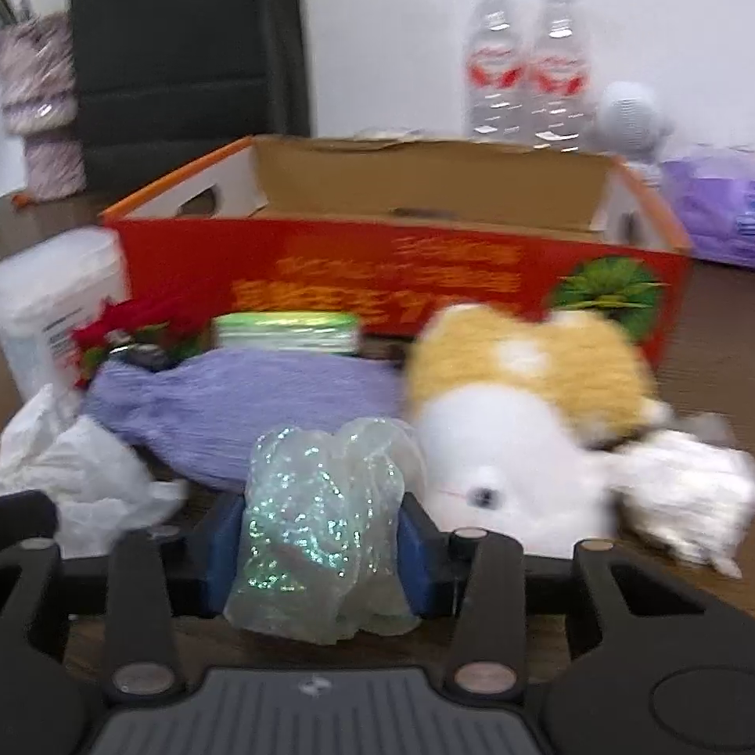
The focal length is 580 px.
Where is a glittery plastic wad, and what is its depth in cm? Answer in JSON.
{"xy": [325, 550], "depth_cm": 12.1}
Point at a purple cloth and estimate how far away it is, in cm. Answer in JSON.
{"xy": [254, 409], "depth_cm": 21.4}
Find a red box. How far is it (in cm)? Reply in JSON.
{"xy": [395, 268], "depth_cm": 28.5}
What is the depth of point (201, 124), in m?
0.552
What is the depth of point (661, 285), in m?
0.244
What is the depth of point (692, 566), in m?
0.173
